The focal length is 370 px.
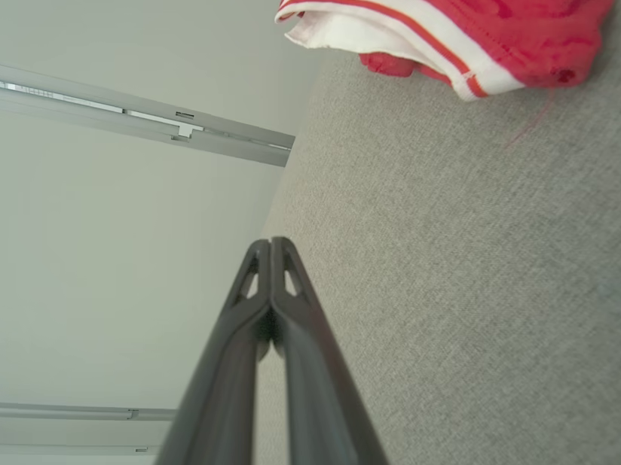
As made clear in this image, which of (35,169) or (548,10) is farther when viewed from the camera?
(35,169)

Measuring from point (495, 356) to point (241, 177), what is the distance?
22.57 inches

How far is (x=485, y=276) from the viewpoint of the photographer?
0.174 meters

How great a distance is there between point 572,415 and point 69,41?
0.634 m

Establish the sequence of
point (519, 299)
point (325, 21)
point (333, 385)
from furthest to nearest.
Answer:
point (325, 21) > point (519, 299) > point (333, 385)

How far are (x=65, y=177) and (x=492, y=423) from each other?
63.2 centimetres

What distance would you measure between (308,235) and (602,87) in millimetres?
242

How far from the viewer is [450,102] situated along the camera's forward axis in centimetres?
20.6

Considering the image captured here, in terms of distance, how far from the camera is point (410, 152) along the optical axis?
0.757ft

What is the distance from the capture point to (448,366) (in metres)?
0.185

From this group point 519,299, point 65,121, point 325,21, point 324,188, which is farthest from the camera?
point 65,121

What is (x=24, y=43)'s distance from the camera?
44.7 centimetres

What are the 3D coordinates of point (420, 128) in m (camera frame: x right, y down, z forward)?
(0.063, -0.061, 0.225)

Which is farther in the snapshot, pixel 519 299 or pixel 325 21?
pixel 325 21

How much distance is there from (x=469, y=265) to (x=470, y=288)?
0.010 metres

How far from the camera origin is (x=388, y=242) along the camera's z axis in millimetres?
237

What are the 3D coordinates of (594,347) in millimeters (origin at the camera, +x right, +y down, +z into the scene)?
(93, 38, 135)

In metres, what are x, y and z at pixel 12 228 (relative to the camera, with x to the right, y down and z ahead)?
(-0.507, -0.006, 0.563)

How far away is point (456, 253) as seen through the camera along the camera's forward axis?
0.189 metres

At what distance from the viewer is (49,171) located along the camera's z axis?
53.7 centimetres

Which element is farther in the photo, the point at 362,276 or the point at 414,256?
the point at 362,276

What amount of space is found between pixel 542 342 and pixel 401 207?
104 mm

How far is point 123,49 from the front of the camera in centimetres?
49.7
